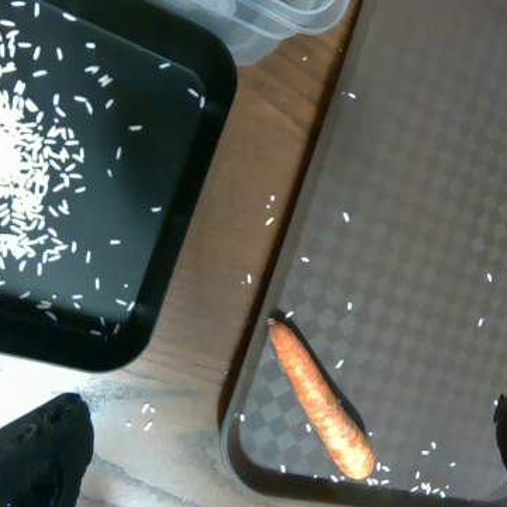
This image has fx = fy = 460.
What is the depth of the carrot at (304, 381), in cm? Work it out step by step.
Real size ≈ 12.3 cm
Endpoints: (269, 328), (367, 475)
Apparent size = √((367 − 269)² + (475 − 328)²) = 177 px
Distance = focal length × real size / apparent size = 460 × 12.3 / 177 = 32.0 cm
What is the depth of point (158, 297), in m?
0.257
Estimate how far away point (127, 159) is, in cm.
26.3
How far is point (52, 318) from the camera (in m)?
0.255
